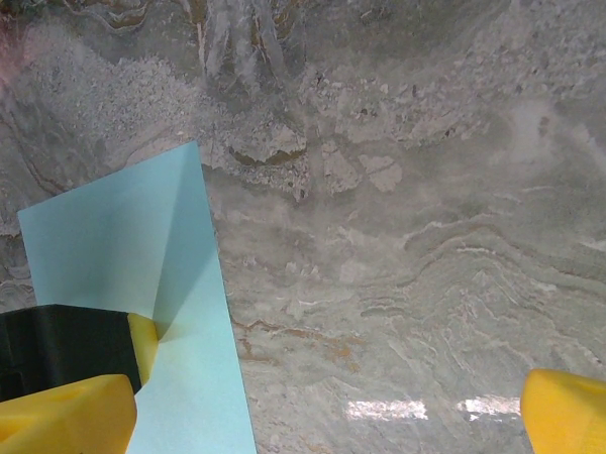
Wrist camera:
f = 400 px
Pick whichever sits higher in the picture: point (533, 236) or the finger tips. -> Point (533, 236) is higher in the picture.
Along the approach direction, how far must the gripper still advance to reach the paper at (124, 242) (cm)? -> Close to 13.2 centimeters.
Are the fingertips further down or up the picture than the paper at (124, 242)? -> The fingertips are further down in the picture.
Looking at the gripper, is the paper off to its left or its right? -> Left, I think.
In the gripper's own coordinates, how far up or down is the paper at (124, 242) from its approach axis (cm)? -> It's 2.3 centimeters down in the gripper's frame.
